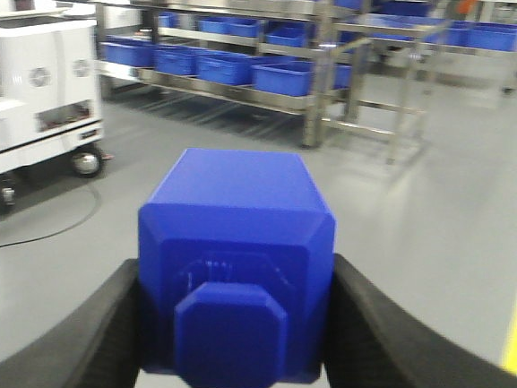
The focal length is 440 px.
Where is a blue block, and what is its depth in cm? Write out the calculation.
Pixel: (235, 247)
Endpoints: (138, 266), (332, 275)
Size in pixels = √((332 - 138)² + (275 - 266)²) = 194 px
Actual size ≈ 4.8 cm
Distance = focal length · actual size / size in pixels = 440 · 4.8 / 194 = 10.9 cm
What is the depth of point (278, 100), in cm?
282.5
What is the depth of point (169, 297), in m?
0.106
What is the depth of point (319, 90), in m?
2.757
